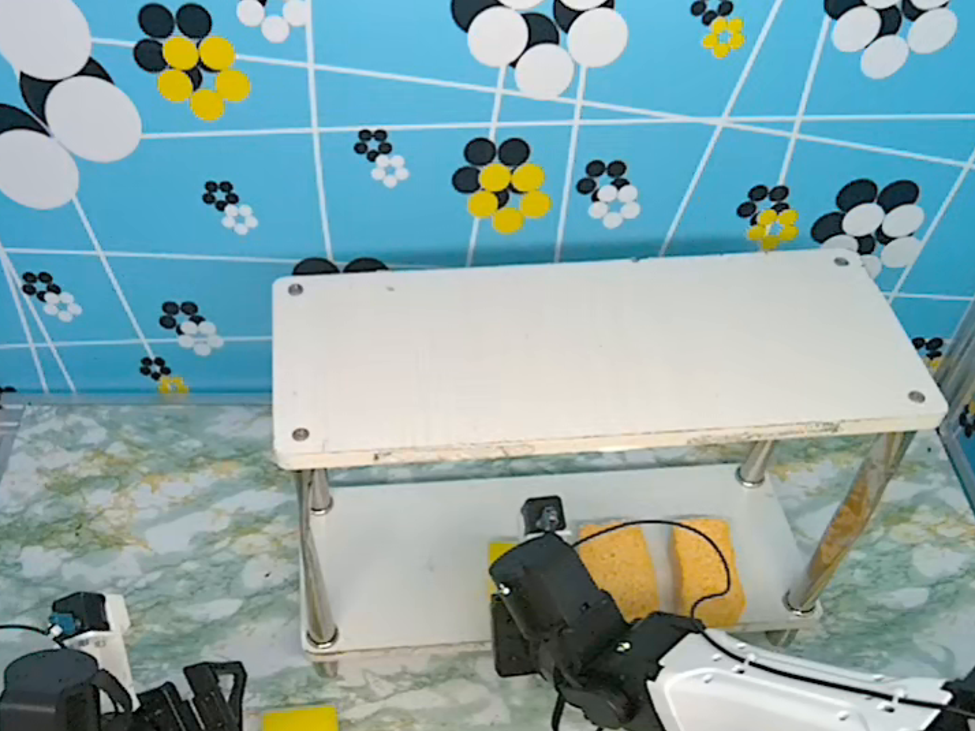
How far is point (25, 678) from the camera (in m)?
0.62
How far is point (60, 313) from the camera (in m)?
1.18
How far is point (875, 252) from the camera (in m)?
1.11
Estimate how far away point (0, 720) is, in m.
0.59
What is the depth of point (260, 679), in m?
0.99
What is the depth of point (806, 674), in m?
0.58
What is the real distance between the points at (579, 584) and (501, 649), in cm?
14.4
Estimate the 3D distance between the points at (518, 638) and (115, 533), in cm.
50.0
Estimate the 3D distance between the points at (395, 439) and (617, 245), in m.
0.52
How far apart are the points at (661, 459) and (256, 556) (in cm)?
48.0
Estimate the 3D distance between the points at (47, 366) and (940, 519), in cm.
105.8
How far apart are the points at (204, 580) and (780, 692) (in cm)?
64.8
